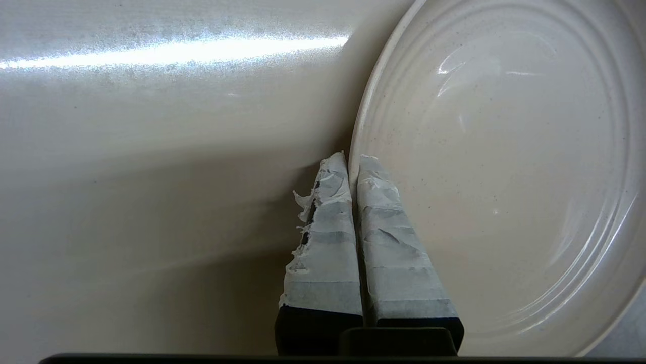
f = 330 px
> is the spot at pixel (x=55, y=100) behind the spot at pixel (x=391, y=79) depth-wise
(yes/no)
no
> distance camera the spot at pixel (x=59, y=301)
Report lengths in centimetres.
12.4 centimetres
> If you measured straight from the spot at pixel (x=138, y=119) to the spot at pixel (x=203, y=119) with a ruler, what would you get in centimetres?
2.3 centimetres
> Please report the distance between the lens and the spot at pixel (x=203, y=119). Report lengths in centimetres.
12.9 centimetres
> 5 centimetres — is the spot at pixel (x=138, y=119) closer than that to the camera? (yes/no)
no
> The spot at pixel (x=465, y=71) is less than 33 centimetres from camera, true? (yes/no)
yes
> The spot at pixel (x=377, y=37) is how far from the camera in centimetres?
14.2 centimetres
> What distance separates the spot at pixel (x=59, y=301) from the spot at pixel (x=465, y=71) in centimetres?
20.4 centimetres
